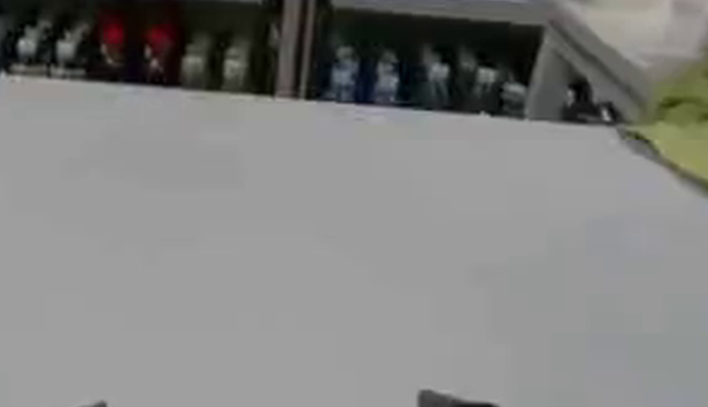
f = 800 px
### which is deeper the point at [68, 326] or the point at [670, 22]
point at [670, 22]

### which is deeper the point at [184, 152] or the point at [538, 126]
point at [538, 126]

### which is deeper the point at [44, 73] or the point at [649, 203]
point at [44, 73]

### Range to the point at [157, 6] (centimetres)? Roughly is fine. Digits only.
143

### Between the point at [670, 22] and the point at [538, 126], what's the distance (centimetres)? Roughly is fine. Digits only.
50

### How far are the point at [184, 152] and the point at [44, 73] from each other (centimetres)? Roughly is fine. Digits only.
94

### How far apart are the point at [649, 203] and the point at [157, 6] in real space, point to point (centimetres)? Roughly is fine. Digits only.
110

